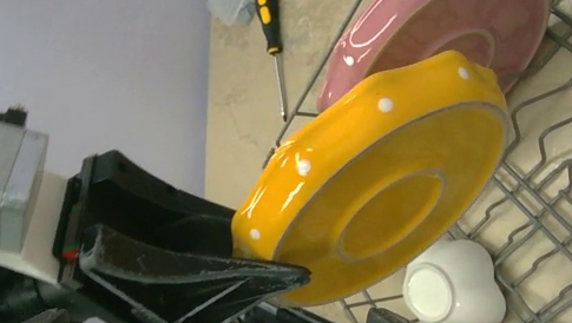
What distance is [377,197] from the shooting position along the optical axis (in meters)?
0.293

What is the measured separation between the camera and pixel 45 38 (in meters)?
0.748

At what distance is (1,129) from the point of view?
203 millimetres

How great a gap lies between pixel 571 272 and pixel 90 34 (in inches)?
27.81

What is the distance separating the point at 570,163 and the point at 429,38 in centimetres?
16.4

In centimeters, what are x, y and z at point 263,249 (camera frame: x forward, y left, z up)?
(26.8, 1.3, -4.6)

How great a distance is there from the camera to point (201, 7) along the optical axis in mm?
905

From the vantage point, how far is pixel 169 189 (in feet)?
0.914

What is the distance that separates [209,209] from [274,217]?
0.149ft

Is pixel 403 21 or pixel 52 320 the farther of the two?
pixel 403 21

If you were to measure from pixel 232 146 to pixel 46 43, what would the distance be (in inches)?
12.98

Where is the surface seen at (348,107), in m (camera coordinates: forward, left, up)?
(0.250, -0.028, 0.025)

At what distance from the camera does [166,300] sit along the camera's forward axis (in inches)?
10.33

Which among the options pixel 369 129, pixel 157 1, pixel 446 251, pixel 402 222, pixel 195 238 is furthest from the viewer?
pixel 157 1

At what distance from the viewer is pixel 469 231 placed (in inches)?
19.56

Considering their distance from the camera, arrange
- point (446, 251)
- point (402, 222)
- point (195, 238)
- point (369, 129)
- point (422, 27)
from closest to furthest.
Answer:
1. point (369, 129)
2. point (195, 238)
3. point (402, 222)
4. point (422, 27)
5. point (446, 251)

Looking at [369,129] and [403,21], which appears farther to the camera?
[403,21]

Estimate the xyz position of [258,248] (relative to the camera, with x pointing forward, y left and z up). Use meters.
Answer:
(0.269, 0.015, -0.046)

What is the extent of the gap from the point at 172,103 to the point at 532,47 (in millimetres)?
594

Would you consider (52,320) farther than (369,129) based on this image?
No

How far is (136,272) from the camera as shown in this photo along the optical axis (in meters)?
0.233

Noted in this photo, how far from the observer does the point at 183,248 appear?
0.274 meters

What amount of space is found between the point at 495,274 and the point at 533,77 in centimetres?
17.3
